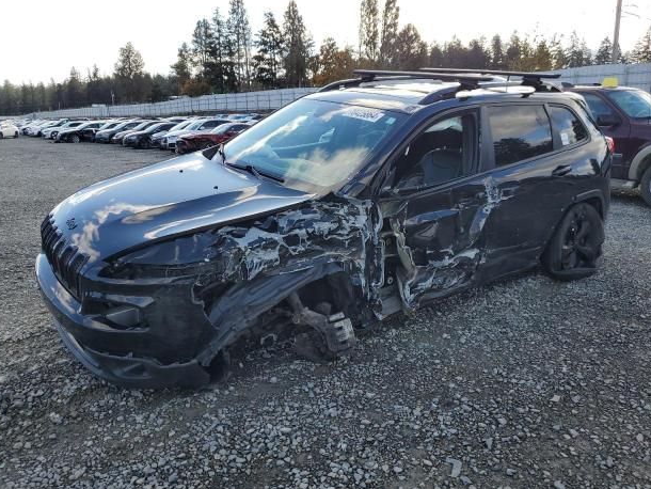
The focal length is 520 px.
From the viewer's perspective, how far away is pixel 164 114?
202 feet

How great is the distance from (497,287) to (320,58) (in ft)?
165

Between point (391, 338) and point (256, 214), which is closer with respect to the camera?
point (256, 214)

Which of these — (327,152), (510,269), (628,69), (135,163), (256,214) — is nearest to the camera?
(256,214)

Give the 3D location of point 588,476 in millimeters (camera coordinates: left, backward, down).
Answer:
(-1224, -2401, 1080)

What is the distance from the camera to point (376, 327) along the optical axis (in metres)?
3.73

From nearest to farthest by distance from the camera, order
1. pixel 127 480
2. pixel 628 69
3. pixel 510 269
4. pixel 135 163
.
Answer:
1. pixel 127 480
2. pixel 510 269
3. pixel 135 163
4. pixel 628 69

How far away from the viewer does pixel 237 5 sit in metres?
73.3

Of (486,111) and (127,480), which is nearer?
(127,480)

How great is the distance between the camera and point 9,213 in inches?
334

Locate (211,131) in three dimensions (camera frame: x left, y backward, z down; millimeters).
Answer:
(4036, -18504, -4001)

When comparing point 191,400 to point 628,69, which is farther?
point 628,69

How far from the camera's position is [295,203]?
9.73 feet

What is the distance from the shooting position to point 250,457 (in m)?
2.51

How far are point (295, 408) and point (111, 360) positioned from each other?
998 mm

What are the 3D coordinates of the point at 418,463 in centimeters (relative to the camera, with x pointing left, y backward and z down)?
(-45, -248, 105)

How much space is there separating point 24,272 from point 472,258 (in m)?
4.23

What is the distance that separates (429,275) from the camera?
3592 mm

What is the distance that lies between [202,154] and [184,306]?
79.5 inches

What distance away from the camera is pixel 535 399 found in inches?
117

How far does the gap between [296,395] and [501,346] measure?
1512 mm

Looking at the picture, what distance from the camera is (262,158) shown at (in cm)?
377

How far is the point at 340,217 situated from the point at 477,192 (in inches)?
47.4
